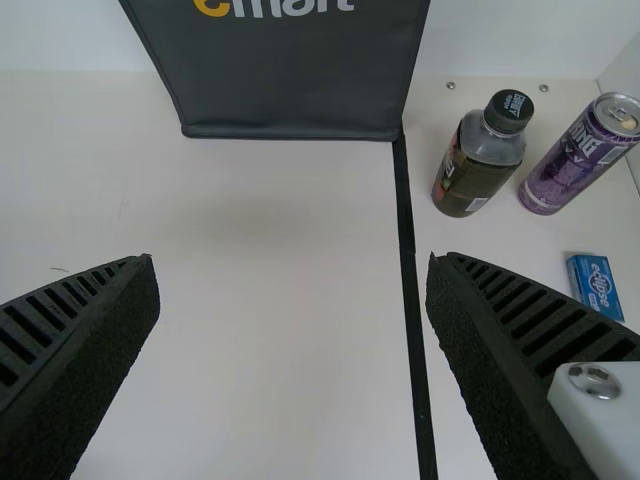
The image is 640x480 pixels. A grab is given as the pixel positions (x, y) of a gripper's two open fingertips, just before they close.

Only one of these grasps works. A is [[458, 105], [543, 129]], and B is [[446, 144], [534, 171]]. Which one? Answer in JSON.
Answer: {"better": "A", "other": "misses"}

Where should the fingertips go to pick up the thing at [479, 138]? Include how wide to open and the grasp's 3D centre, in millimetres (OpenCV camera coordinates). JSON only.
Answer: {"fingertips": [[459, 110], [537, 148]], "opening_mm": 82, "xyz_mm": [171, -107, 378]}

